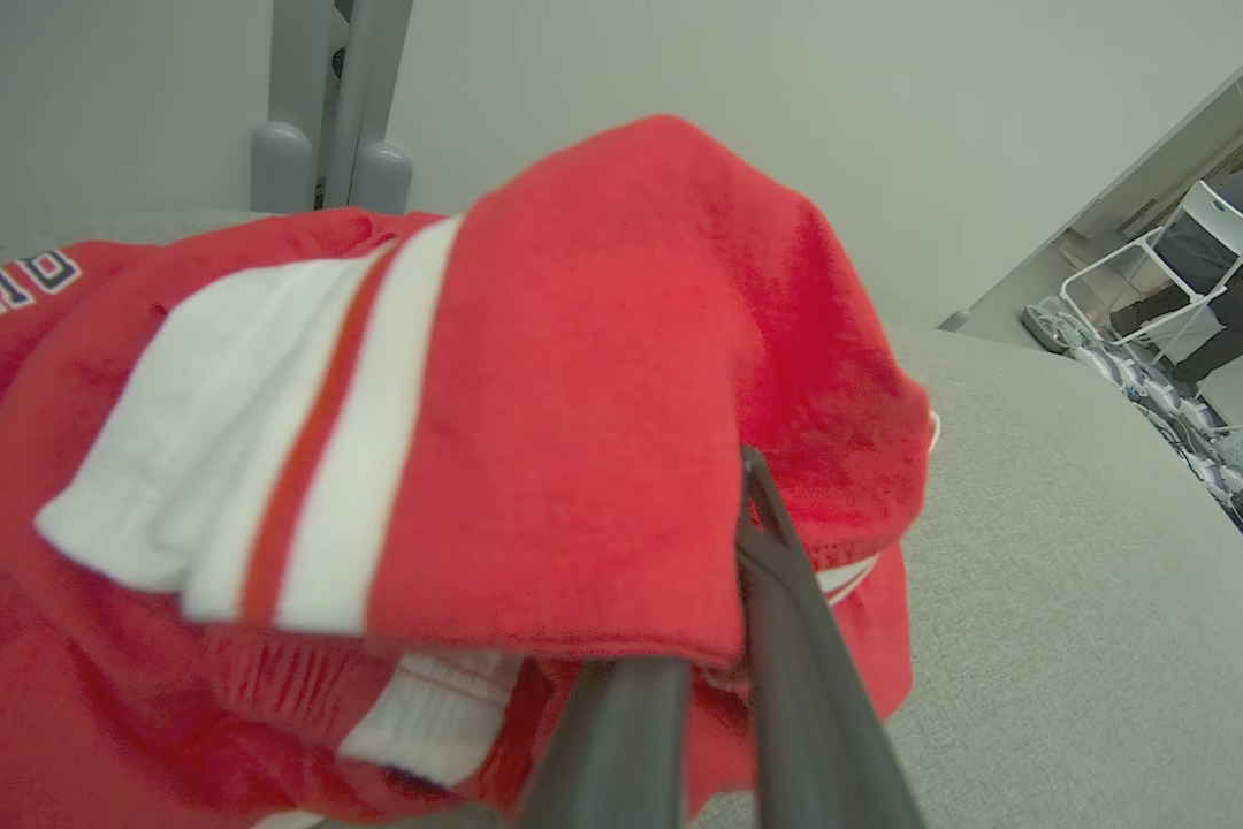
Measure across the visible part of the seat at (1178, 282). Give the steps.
Physical span ≈ 39.8 cm
Endpoints: (1136, 239), (1203, 307)
Span in the image = √((1203 − 1136)² + (307 − 239)²) = 95 px
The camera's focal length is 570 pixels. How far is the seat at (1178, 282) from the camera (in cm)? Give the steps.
Distance from the camera = focal length × physical span ÷ span in the image = 570 × 39.8 ÷ 95 = 238.8 cm
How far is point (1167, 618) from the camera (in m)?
0.394
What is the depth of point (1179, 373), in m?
2.569
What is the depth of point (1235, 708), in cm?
37.6
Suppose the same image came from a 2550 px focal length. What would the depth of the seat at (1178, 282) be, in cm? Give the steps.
Distance from the camera = focal length × physical span ÷ span in the image = 2550 × 39.8 ÷ 95 = 1068.3 cm
